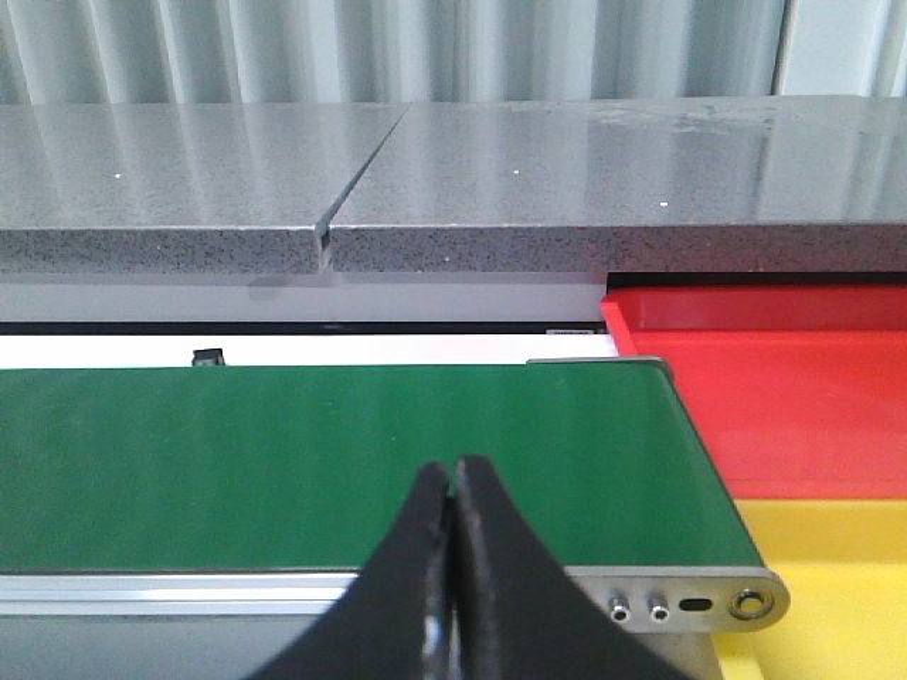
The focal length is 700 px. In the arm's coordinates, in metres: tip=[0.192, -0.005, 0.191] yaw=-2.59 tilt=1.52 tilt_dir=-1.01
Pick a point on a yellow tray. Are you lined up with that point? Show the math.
Yellow tray: at (836, 551)
Spot straight below the gripper: below the image
Offset right in the image: about 0.175 m
Offset up in the image: about 0.170 m
Image right, in the arm's axes = (cos(yaw), sin(yaw)) = (cos(-2.59), sin(-2.59)) = (-0.852, -0.524)
Image up, in the arm's axes = (-sin(yaw), cos(yaw)) = (0.524, -0.852)
Move = offset right * image right + offset up * image up = 0.175 * (-0.852, -0.524) + 0.170 * (0.524, -0.852) = (-0.060, -0.237) m
Target = tip + move = (0.192, -0.005) + (-0.060, -0.237) = (0.132, -0.242) m
Length of the move = sqrt((-0.060)^2 + (-0.237)^2) = 0.244 m
Lined up (within 0.02 m)? 0.244 >= 0.02, so no
